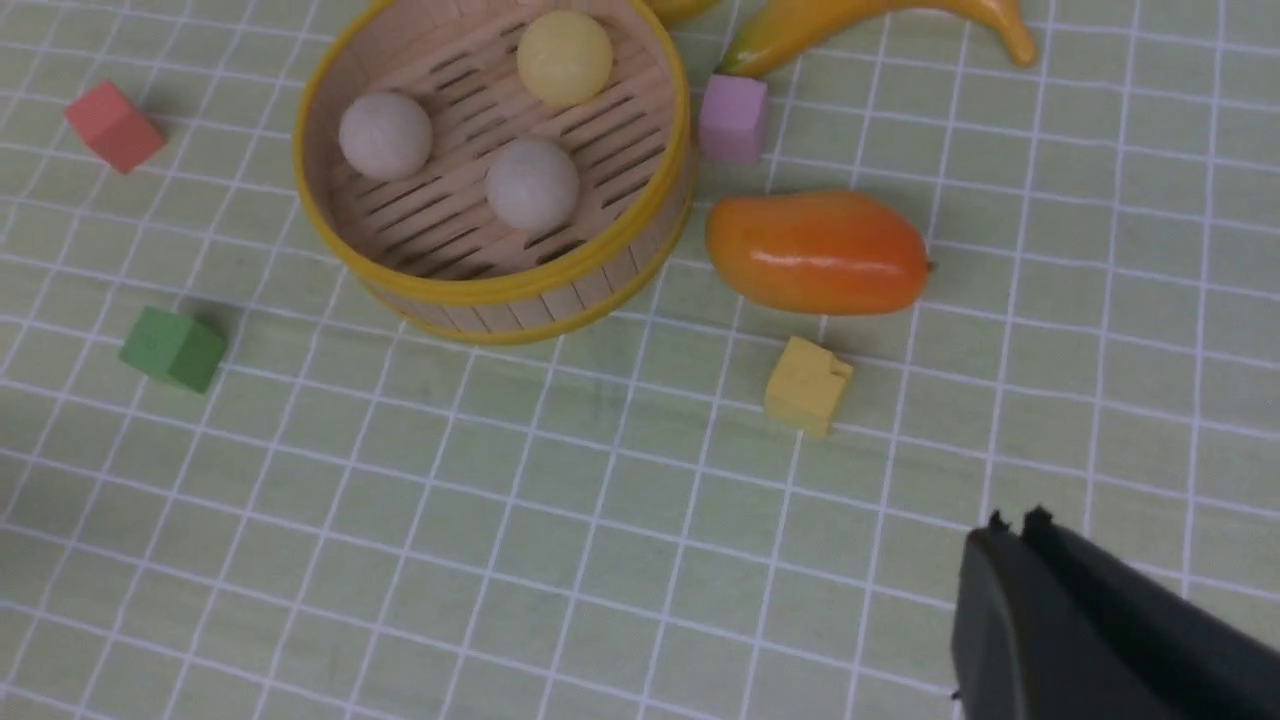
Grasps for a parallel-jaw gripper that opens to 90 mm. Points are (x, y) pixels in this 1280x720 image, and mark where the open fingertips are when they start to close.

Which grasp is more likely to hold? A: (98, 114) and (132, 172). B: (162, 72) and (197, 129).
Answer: A

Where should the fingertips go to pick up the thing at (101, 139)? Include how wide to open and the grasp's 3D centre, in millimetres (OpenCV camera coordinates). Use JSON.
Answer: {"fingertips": [[89, 162], [161, 108]], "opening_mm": 58, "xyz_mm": [-352, -159, 600]}

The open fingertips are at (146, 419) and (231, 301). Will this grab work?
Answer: Yes

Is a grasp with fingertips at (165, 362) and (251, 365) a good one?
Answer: No

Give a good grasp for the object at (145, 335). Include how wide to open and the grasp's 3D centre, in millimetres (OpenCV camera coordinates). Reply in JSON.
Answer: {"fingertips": [[158, 412], [200, 302]], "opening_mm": 70, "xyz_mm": [-283, -12, 538]}

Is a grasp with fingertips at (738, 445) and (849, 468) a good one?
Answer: No

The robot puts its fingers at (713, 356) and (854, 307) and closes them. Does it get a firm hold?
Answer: No

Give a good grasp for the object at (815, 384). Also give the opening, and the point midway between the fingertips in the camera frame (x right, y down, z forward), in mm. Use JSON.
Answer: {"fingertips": [[758, 374], [859, 415]], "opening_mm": 57, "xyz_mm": [79, 9, 480]}

